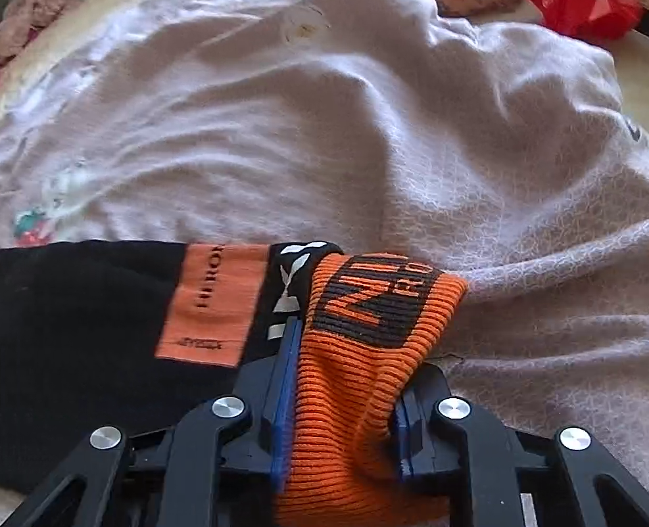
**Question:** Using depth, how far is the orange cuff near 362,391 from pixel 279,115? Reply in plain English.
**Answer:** The orange cuff near 362,391 and pixel 279,115 sit about 14.3 cm from each other.

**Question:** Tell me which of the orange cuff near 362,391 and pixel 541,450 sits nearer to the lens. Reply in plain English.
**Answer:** Between the orange cuff near 362,391 and pixel 541,450, the one that comes first in depth is pixel 541,450.

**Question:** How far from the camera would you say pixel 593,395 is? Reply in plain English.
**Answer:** The distance between the lens and pixel 593,395 is 8.7 cm.

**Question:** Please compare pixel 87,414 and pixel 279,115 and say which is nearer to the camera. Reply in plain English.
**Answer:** Of pixel 87,414 and pixel 279,115, nearest the camera position is pixel 87,414.

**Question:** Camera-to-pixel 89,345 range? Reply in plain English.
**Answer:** From the look of it, pixel 89,345 is 15.0 cm from the camera.

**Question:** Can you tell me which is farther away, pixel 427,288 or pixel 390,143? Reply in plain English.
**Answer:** For pixel 427,288 versus pixel 390,143, the deeper object is pixel 390,143.

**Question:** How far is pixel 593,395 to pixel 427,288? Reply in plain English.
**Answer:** A straight line from pixel 593,395 to pixel 427,288 would be 5.6 cm long.

